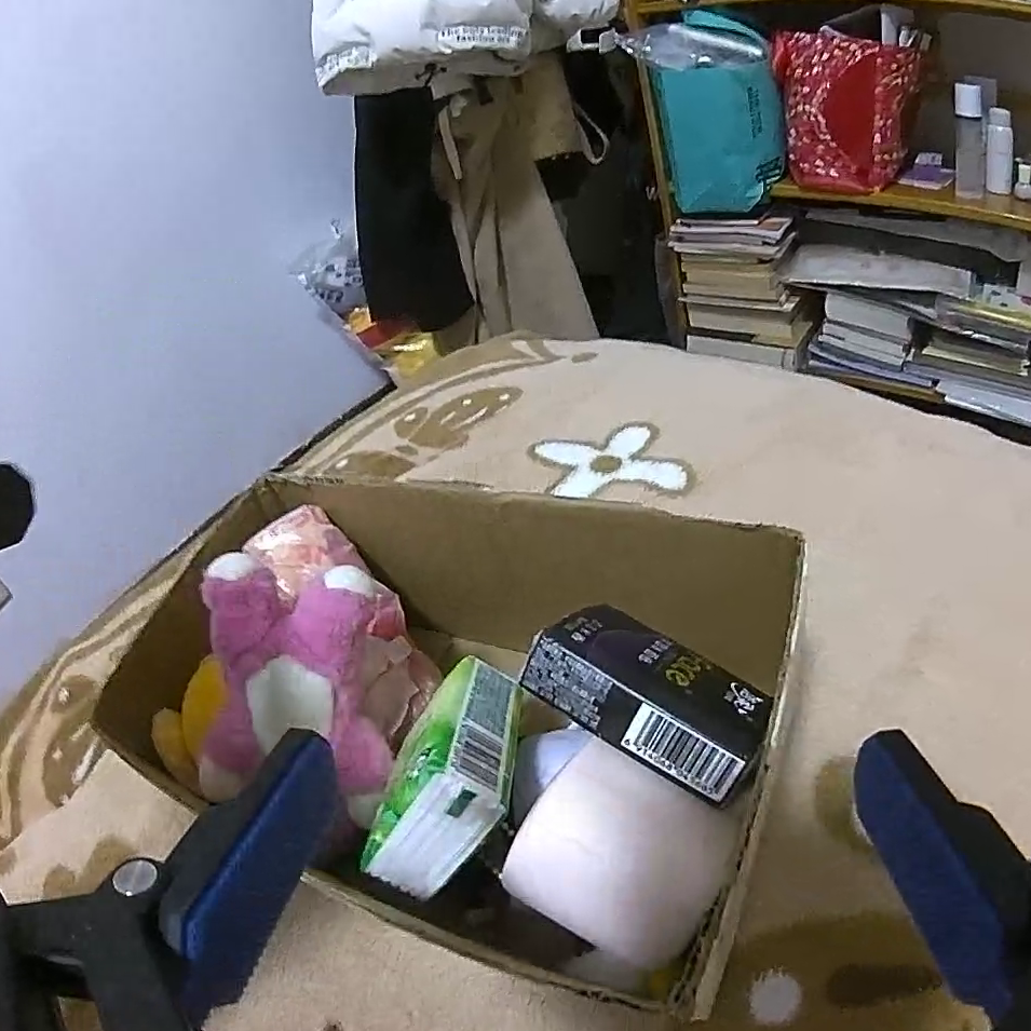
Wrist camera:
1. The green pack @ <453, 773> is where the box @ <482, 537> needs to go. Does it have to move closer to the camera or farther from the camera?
closer
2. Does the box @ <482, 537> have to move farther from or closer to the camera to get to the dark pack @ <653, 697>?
closer
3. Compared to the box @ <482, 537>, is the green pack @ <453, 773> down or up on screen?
down
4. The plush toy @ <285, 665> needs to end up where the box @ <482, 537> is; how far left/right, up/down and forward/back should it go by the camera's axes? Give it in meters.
right: 0.064 / up: 0.045 / forward: 0.047
